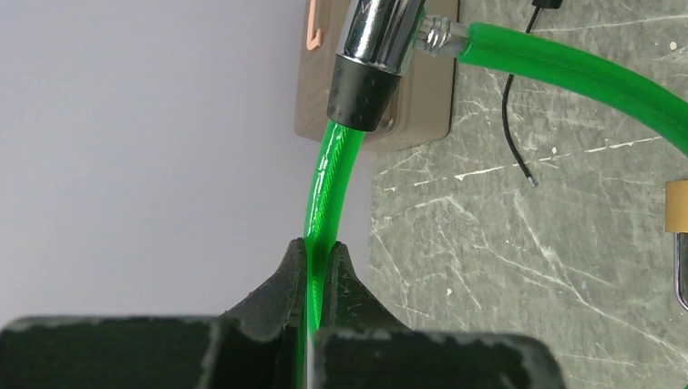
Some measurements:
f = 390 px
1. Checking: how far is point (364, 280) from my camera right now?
Looking through the camera, point (364, 280) is about 84.6 centimetres away.
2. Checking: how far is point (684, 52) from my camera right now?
Looking through the camera, point (684, 52) is about 35.8 centimetres away.
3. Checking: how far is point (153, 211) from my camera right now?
Looking through the camera, point (153, 211) is about 69.0 centimetres away.
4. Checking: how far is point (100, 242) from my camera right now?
Looking through the camera, point (100, 242) is about 65.4 centimetres away.
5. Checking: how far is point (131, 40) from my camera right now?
Looking through the camera, point (131, 40) is about 69.4 centimetres away.
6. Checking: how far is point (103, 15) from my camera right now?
Looking through the camera, point (103, 15) is about 67.7 centimetres away.
